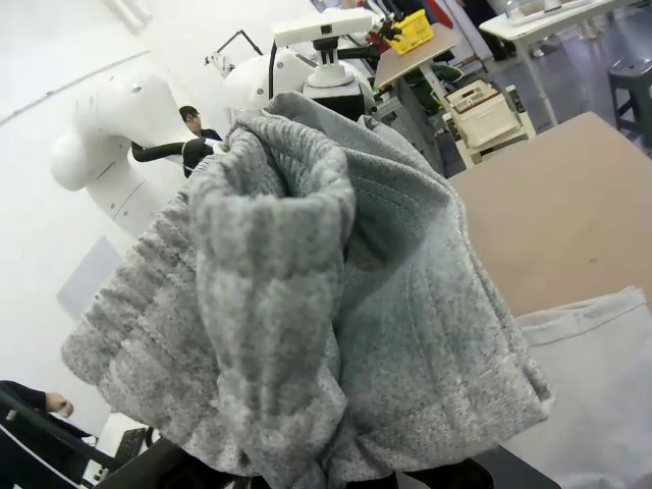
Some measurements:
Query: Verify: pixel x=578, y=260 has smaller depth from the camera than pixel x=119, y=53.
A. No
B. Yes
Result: B
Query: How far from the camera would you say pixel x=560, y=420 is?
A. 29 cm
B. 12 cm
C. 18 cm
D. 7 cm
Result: A
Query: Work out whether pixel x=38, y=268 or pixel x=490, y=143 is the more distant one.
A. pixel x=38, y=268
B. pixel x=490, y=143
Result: A
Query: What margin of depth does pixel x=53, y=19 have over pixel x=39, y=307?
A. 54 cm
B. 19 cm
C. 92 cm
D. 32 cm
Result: A
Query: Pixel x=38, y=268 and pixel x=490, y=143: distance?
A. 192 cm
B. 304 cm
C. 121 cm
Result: B
